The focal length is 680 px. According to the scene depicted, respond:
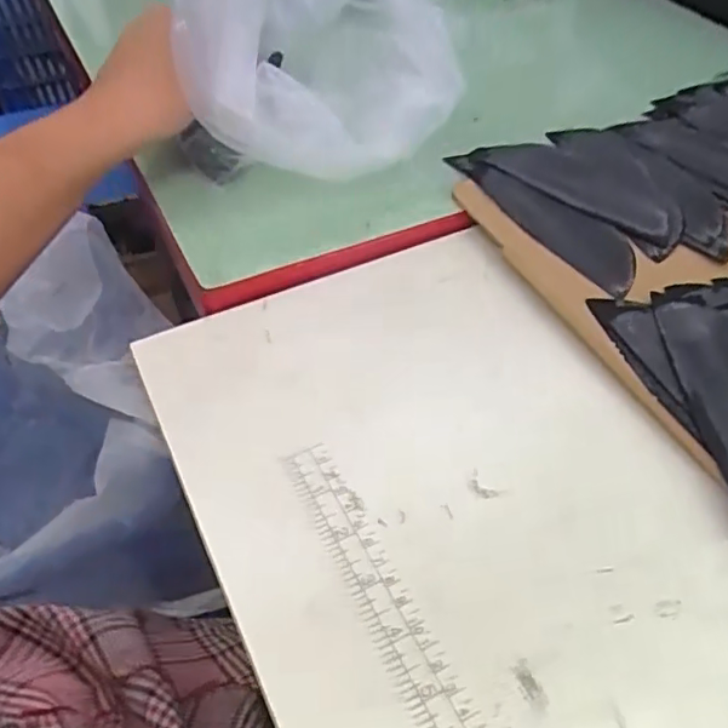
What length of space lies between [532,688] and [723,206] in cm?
31.7

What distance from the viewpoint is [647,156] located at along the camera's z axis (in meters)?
0.45

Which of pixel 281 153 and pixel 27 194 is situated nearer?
pixel 27 194

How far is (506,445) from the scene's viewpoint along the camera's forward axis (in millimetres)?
318

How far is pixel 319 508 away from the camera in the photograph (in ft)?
0.99

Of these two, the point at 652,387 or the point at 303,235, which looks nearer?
the point at 652,387

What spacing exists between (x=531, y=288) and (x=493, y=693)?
8.72 inches

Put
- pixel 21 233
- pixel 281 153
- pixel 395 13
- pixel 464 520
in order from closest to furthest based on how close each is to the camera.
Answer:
pixel 464 520
pixel 21 233
pixel 281 153
pixel 395 13

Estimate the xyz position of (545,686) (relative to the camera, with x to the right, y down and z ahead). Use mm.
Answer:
(69, 123, 246)

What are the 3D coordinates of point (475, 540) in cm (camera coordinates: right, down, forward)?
(4.9, 7.8, 28.9)

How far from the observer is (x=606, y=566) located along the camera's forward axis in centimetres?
27.8

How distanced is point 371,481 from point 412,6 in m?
0.38

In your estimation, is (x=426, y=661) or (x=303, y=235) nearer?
(x=426, y=661)

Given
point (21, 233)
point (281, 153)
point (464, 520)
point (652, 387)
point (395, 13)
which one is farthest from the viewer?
point (395, 13)

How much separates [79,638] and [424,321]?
0.25 meters

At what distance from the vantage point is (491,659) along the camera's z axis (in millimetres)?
255

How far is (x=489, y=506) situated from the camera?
30.0 cm

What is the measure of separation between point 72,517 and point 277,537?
26.2 cm

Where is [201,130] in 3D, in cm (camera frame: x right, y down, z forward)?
(-9.9, -14.2, 42.8)

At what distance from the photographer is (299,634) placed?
0.27 metres

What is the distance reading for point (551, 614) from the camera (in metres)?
0.27

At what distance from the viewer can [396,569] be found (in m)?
0.28

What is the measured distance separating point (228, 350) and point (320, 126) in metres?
0.14
